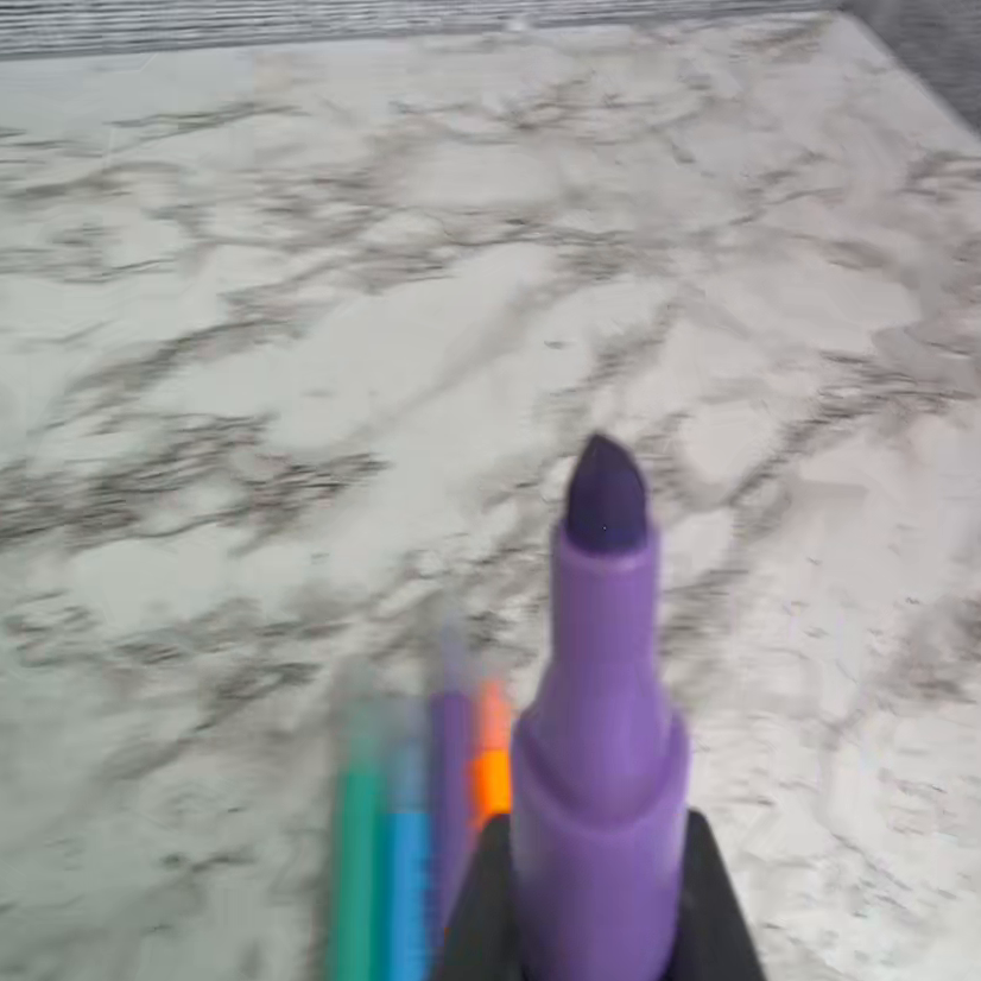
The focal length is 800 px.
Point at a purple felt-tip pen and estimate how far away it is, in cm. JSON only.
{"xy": [601, 754], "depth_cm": 6.0}
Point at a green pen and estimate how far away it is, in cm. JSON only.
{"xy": [356, 700], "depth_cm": 29.2}
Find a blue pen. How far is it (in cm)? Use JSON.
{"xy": [404, 873], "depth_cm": 25.4}
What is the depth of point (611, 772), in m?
0.06
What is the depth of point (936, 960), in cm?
28.5
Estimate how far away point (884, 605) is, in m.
0.37
